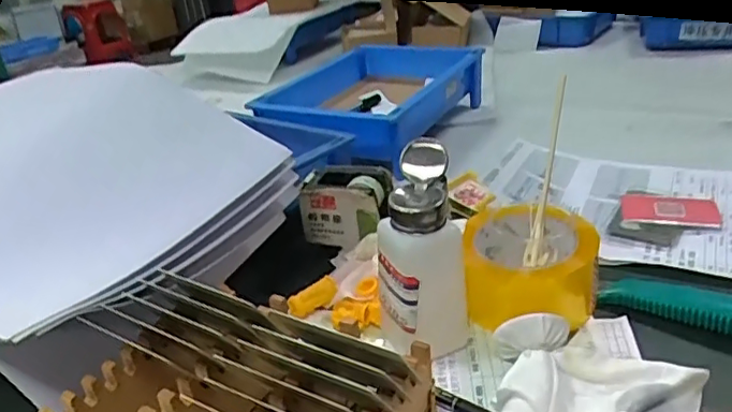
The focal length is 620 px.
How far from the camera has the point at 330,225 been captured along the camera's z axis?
0.564 metres

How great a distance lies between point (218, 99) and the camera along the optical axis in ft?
3.367

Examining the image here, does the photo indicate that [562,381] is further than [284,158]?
No

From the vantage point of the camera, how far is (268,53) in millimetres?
1056

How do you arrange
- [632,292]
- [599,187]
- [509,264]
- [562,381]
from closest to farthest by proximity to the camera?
1. [562,381]
2. [632,292]
3. [509,264]
4. [599,187]

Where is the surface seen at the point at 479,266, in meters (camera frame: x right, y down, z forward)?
(0.085, 0.045, 0.464)

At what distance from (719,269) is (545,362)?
0.210 m

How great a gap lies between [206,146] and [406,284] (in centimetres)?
21.1

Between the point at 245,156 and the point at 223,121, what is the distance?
0.035 meters

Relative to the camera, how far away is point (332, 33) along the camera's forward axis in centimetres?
117.6

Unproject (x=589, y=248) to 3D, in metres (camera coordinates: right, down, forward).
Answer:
(0.169, 0.032, 0.468)

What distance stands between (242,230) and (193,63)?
74.4 centimetres

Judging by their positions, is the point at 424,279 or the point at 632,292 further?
the point at 632,292

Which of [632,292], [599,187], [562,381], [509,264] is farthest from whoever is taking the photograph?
[599,187]

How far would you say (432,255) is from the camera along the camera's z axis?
43.0 centimetres

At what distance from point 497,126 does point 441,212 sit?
1.323ft

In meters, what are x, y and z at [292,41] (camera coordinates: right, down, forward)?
(-0.141, -0.317, 1.194)

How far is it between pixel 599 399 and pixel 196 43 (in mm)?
945

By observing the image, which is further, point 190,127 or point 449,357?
point 190,127

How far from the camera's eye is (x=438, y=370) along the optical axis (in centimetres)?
44.9

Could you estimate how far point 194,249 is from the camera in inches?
18.17

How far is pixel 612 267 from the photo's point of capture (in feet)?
1.740

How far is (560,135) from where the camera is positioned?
0.811 m
